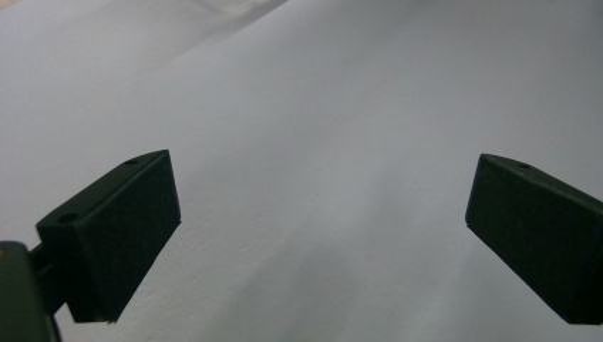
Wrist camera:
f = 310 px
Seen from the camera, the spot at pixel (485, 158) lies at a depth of 3.4 inches.
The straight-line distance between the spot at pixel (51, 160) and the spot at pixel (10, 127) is 2.0 inches.
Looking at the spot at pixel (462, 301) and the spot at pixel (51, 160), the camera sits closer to the spot at pixel (462, 301).
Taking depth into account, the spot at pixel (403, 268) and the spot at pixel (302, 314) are 1.9 inches apart.
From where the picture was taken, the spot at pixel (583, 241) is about 2.4 inches away.
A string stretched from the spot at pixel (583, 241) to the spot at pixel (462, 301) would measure 3.1 inches.
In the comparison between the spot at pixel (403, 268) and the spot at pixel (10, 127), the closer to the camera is the spot at pixel (403, 268).
